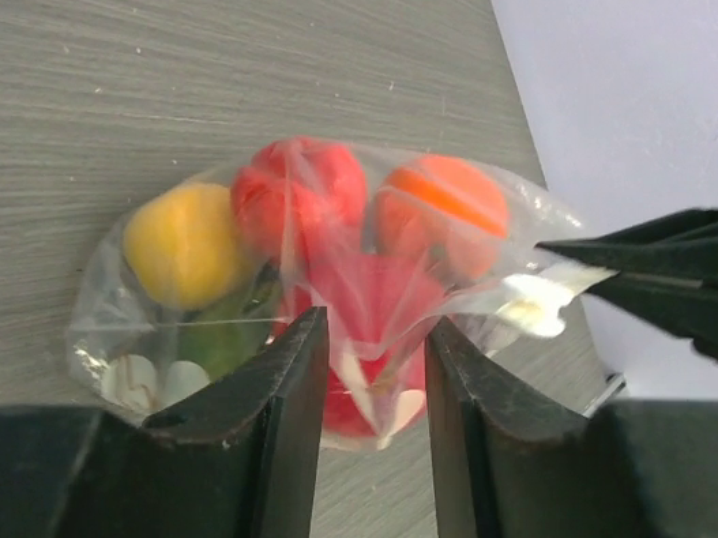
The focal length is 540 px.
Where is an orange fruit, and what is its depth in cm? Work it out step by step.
Location: (440, 210)
Edge pixels: (379, 190), (505, 238)
Size in the image = √((505 − 379)² + (238 − 190)²) = 135 px
True size ≈ 5.5 cm
Depth = focal length × true size / size in the image = 540 × 5.5 / 135 = 22.0 cm
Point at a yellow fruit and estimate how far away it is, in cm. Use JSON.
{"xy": [185, 256], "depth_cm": 23.7}
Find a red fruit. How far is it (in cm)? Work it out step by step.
Location: (297, 196)
Edge pixels: (239, 226), (360, 166)
Size in the image = √((360 − 239)² + (226 − 166)²) = 135 px
True size ≈ 6.0 cm
Depth = focal length × true size / size in the image = 540 × 6.0 / 135 = 24.0 cm
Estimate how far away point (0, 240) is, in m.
0.237
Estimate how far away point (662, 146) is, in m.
0.717
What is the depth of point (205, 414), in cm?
7.5
